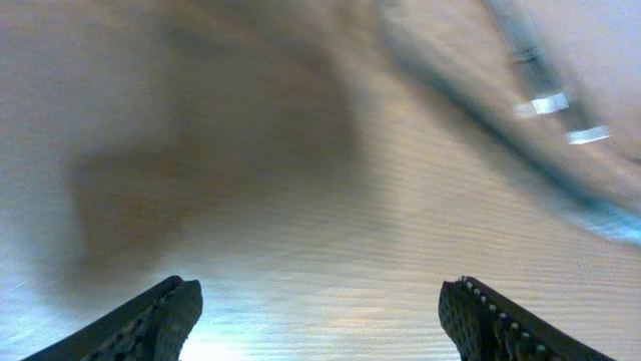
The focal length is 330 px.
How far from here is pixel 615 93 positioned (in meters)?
0.268

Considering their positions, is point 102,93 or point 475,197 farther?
point 475,197

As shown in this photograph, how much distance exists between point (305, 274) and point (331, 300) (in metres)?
0.019

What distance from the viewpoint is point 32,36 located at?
0.339 feet

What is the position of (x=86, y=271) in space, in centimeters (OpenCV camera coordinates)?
(-8.1, 3.1, 11.0)

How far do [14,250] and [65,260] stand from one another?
14 mm

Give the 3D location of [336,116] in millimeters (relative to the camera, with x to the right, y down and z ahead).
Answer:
(6, -30, 152)

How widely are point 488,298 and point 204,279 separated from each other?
99 millimetres

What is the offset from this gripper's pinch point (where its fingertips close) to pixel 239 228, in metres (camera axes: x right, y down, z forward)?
(-0.033, -0.015, 0.037)

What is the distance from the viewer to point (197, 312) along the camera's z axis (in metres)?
0.116

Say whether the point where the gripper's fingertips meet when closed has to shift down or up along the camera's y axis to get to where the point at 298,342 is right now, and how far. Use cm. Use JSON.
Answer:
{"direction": "down", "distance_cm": 3.8}

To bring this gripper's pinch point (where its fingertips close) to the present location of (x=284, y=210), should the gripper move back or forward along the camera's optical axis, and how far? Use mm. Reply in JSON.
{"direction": "forward", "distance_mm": 46}

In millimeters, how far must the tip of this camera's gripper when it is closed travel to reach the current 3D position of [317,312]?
59

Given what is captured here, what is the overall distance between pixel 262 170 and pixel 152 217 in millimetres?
45

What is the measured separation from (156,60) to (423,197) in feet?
0.456

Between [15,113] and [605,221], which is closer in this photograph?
[15,113]

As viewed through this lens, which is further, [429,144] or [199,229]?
[429,144]

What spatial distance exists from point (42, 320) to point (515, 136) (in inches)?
9.93

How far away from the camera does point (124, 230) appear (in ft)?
0.377

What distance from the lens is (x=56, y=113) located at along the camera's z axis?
0.106 metres

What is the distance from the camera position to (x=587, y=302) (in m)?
0.251

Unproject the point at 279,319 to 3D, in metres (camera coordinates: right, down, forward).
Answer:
(-0.019, 0.060, 0.140)

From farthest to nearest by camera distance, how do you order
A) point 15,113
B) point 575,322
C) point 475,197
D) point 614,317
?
point 614,317, point 575,322, point 475,197, point 15,113

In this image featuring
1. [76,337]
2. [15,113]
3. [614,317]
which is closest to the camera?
[76,337]

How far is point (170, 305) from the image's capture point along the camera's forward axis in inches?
3.53

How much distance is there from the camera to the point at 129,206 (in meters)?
0.116

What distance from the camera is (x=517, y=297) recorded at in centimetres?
21.3
